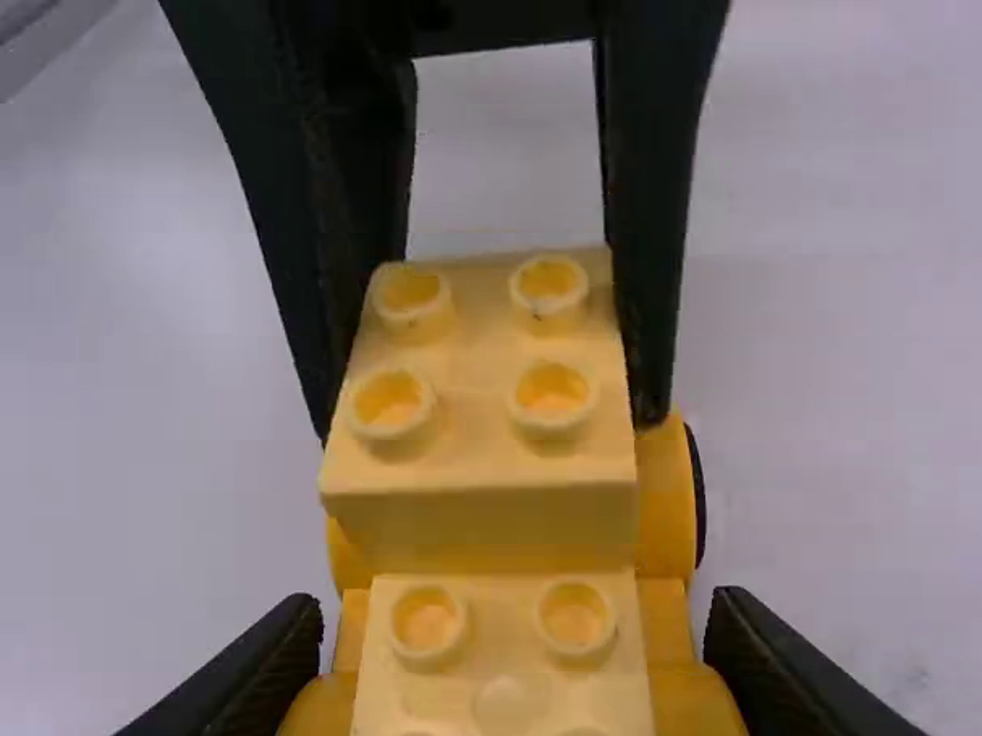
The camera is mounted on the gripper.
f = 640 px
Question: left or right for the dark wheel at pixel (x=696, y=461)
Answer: Hmm, right.

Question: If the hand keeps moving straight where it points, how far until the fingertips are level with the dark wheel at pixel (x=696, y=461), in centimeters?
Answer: It's 2.1 centimeters.

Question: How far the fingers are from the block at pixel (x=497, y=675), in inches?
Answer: Looks like 1.1 inches.

